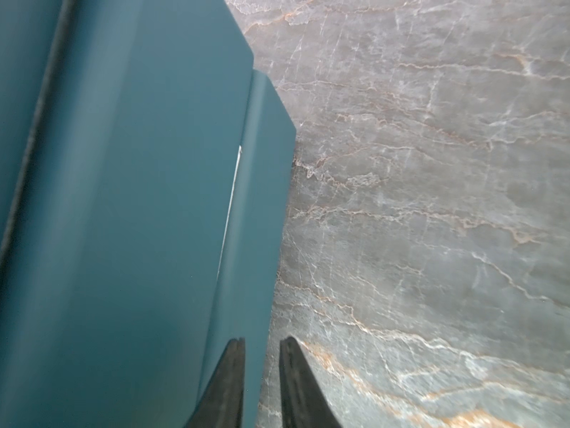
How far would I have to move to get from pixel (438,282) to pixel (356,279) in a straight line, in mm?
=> It's about 46 mm.
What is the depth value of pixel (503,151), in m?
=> 0.15 m.
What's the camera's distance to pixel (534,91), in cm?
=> 15 cm from the camera.
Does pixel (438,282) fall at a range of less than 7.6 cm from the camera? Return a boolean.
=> False
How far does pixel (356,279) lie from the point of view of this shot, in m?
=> Somewhere near 0.17 m.
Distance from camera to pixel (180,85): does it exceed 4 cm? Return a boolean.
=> True
